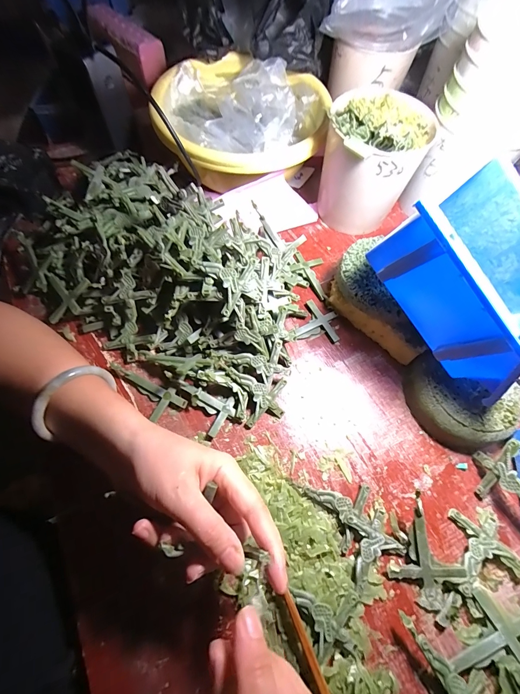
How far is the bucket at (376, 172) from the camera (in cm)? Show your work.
Endpoints: (374, 86), (373, 232)
Actual size: about 17.5 cm
Size in the image = sqrt((374 - 373)^2 + (232 - 86)^2) = 146 px
Focal length: about 310 px
Distance = focal length * actual size / size in the image = 310 * 17.5 / 146 = 37.2 cm
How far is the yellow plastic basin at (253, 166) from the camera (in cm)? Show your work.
Endpoints: (148, 110), (329, 108)
Actual size: about 23.8 cm
Size in the image = sqrt((329 - 148)^2 + (110 - 108)^2) = 181 px
Distance = focal length * actual size / size in the image = 310 * 23.8 / 181 = 40.8 cm
